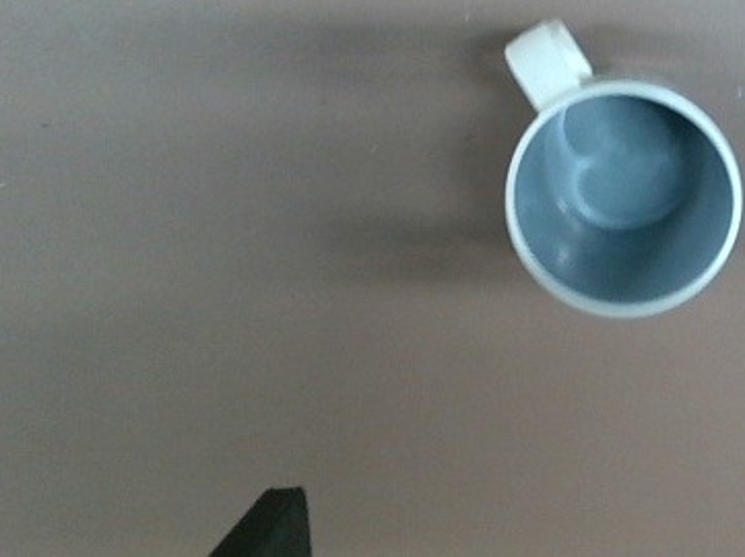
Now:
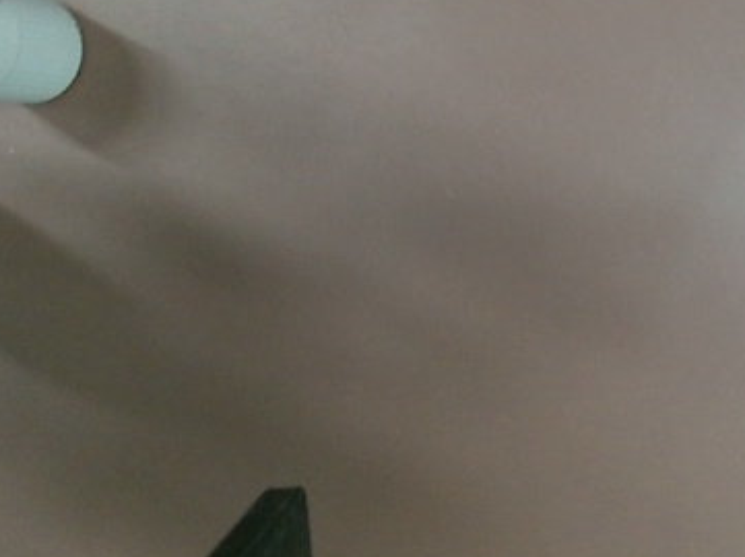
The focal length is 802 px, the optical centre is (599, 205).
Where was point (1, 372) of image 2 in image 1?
out of view
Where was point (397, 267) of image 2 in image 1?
out of view
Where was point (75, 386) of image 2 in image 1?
out of view
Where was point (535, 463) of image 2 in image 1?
[264, 462]
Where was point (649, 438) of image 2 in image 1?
[377, 388]
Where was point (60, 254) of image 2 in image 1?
out of view
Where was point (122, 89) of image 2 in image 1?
out of view
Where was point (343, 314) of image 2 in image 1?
out of view
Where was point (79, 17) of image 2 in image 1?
out of view
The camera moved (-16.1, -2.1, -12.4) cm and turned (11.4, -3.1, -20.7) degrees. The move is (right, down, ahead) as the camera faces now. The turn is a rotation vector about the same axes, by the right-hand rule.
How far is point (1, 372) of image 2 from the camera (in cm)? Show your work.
Match in image 1: out of view, so can't triangulate
Depth by eye ≈ 56.2 cm
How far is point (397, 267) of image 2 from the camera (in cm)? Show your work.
Match in image 1: out of view, so can't triangulate
Depth by eye ≈ 52.6 cm
